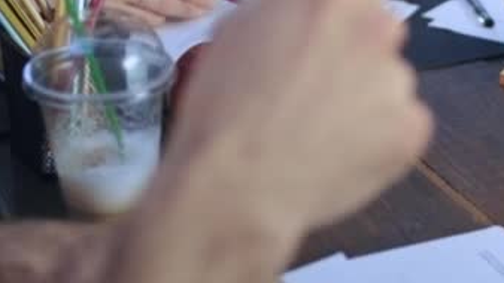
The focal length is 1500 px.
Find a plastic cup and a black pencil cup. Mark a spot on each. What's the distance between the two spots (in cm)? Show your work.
Plastic cup: pixel (102, 116), depth ≈ 90.0 cm
Black pencil cup: pixel (24, 113), depth ≈ 94.8 cm
Offset in the image plane ≈ 5.7 cm
Depth offset = 94.8 - 90.0 = 4.8 cm
Straight-line distance = sqrt(offset in the image plane^2 + depth offset^2) = sqrt(5.7^2 + 4.8^2) = 7.5 cm
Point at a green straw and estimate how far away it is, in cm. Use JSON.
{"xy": [76, 29], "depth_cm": 91.2}
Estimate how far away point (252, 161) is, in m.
0.70
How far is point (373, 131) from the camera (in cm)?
71.7
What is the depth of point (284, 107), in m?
0.70
